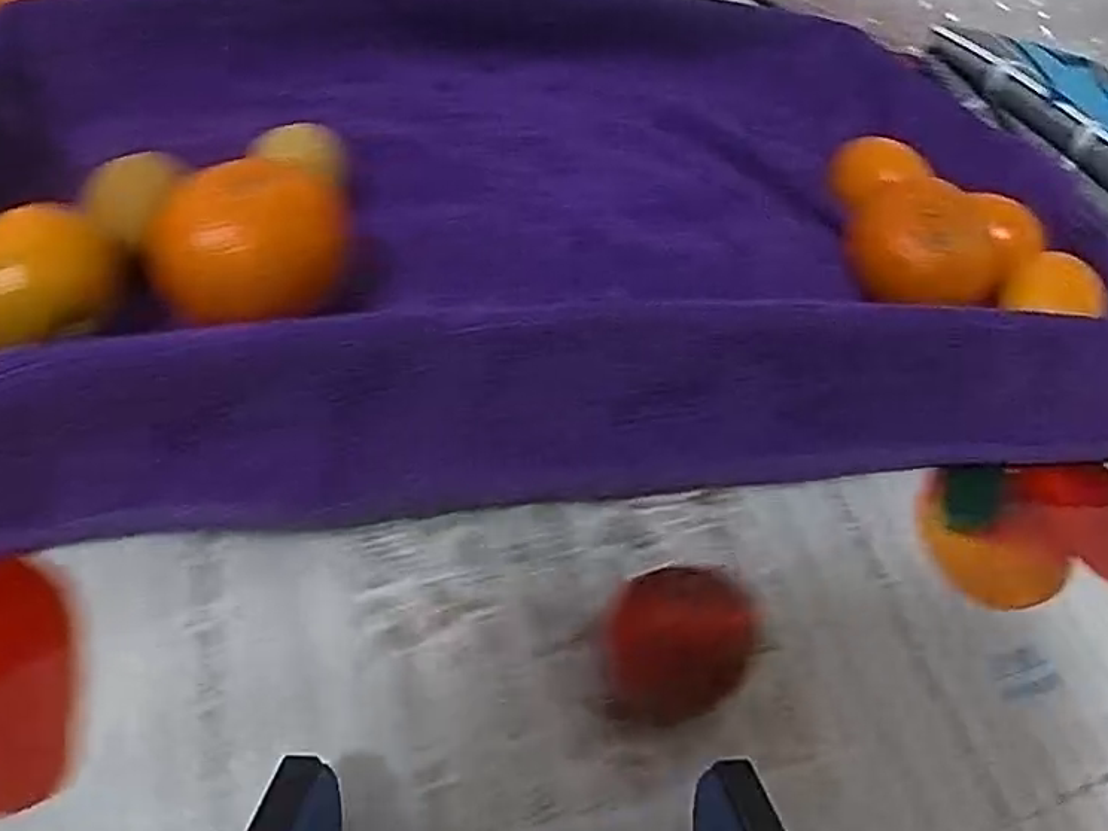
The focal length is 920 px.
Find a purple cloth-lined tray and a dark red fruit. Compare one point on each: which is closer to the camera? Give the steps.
Purple cloth-lined tray: pixel (495, 97), depth: about 27.6 cm
Dark red fruit: pixel (684, 621), depth: about 13.3 cm
Comparison: 13.3 < 27.6
Closer: dark red fruit
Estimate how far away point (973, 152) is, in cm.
26.7
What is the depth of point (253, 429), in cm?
14.0
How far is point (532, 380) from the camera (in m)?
0.15
